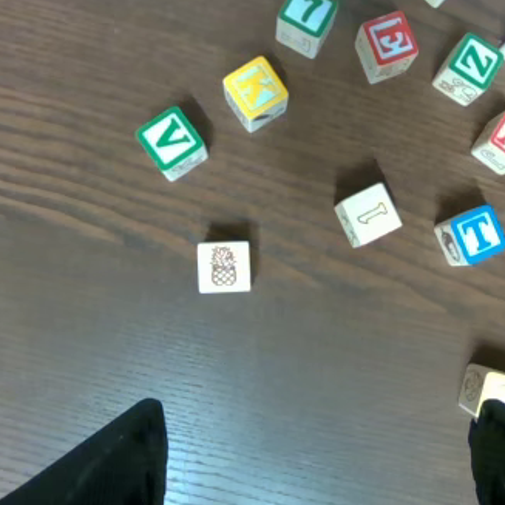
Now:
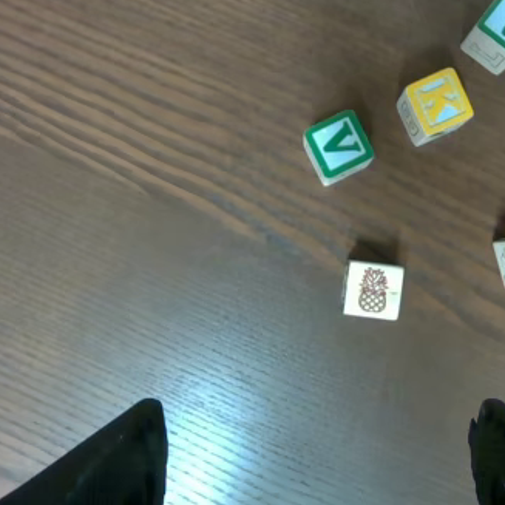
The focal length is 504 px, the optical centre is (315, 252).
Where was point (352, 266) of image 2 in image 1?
[200, 247]
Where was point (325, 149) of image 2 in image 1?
[157, 145]
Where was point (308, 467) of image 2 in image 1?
[199, 446]
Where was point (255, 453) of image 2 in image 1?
hidden
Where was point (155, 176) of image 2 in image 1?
[5, 198]
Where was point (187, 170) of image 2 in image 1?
[36, 187]
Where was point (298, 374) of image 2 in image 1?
[175, 360]
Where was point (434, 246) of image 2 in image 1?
[282, 220]
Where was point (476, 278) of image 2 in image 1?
[325, 243]
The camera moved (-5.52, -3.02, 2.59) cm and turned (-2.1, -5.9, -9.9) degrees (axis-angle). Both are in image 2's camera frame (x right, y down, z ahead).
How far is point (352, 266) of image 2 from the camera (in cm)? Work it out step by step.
Same point in image 1: (200, 247)
Lens distortion: small
Without the rotation = (200, 247) rotated by (2.1, 5.9, 9.9) degrees = (257, 214)
Shift in x = 257 − 352 = -95 px
Pixels from centre = 257 − 315 = -58 px
Depth = (focal length × move right − pixels from centre × move ahead) / shift = (504 × (-5.52) − (-58) × 2.59) / (-95) = (-2782.08 − (-150.22)) / (-95) = -2631.86 / (-95) = 27.7 cm
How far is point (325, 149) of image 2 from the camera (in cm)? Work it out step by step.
Same point in image 1: (157, 145)
Lens distortion: small
Without the rotation = (157, 145) rotated by (2.1, 5.9, 9.9) degrees = (233, 108)
Shift in x = 233 − 325 = -92 px
Pixels from centre = 233 − 315 = -82 px
Depth = (focal length × move right − pixels from centre × move ahead) / shift = (504 × (-5.52) − (-82) × 2.59) / (-92) = (-2782.08 − (-212.38)) / (-92) = -2569.7 / (-92) = 27.9 cm
